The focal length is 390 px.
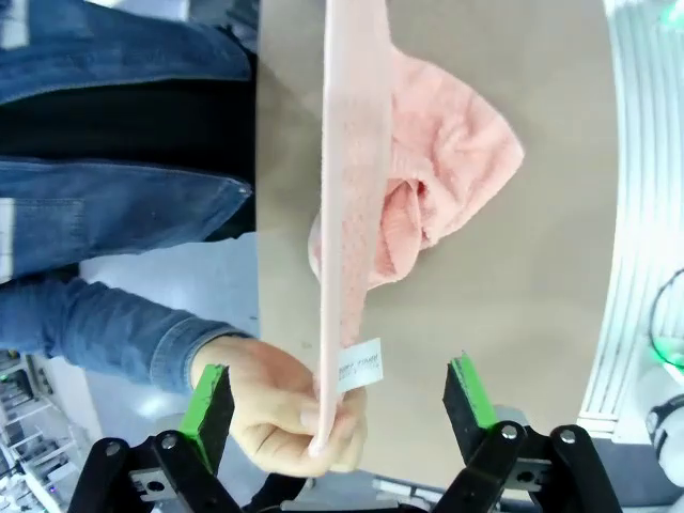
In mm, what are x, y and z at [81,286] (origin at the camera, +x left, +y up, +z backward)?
(332, -31, -421)

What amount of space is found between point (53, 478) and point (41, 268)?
4.276 metres

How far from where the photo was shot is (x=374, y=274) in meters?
0.583

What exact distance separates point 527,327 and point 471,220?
0.601 ft

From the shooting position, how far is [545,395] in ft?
1.765

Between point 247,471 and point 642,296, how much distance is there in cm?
234.3

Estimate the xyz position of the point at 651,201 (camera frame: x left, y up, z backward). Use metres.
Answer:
(-0.552, 0.109, -0.526)

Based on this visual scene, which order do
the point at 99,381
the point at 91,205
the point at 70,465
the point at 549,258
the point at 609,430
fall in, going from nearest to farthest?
1. the point at 91,205
2. the point at 549,258
3. the point at 609,430
4. the point at 99,381
5. the point at 70,465

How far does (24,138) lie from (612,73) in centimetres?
76.5

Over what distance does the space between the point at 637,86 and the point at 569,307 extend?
427 mm

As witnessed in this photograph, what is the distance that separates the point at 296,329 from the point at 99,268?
2.364m

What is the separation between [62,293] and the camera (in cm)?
39.9

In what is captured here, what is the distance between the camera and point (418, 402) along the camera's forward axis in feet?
2.072

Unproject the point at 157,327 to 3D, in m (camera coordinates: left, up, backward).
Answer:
(0.180, -0.064, -0.350)

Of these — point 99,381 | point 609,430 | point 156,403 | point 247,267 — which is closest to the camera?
point 609,430

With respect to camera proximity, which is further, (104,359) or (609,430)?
(609,430)

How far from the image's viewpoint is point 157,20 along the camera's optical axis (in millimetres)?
452

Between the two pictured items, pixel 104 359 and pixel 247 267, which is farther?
pixel 247 267

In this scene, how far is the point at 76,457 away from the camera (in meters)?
3.136

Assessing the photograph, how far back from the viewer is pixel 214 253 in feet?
6.308

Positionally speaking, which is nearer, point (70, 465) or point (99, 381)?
point (99, 381)

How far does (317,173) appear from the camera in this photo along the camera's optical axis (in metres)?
0.635

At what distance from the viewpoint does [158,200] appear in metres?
0.504
